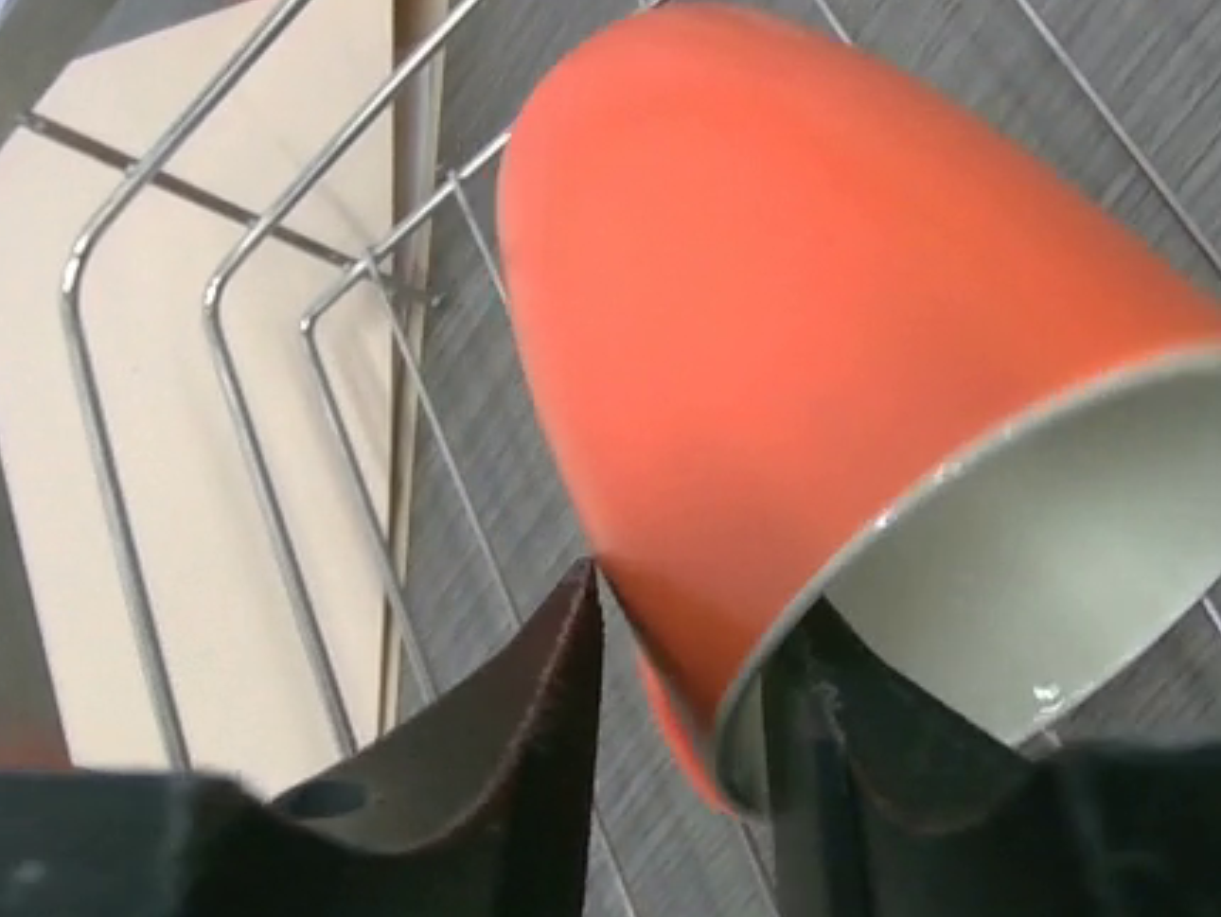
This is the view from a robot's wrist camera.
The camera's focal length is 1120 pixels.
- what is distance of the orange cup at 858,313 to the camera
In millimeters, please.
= 111
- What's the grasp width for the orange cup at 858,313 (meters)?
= 0.071
